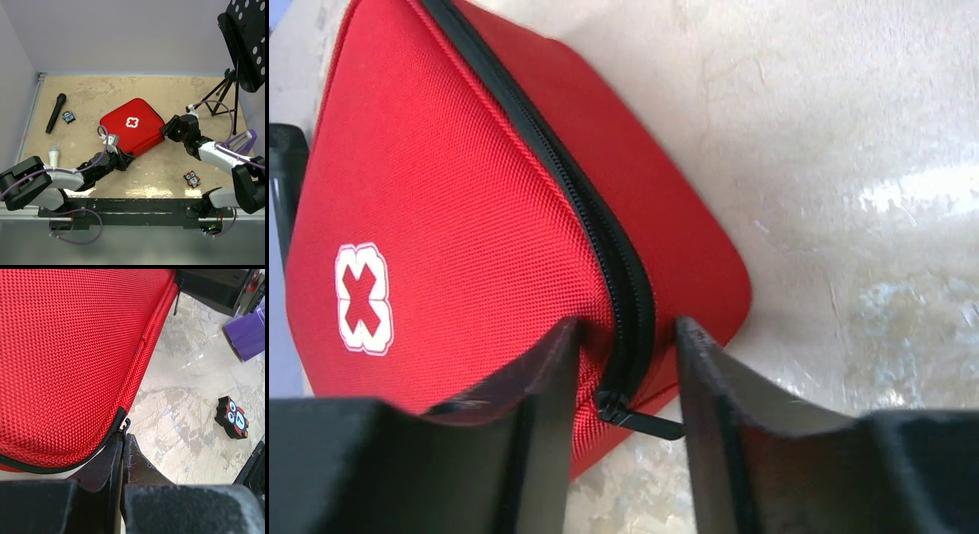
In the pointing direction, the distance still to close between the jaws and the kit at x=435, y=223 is 1.9 in.
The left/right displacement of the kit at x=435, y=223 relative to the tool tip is 3.2 in left.
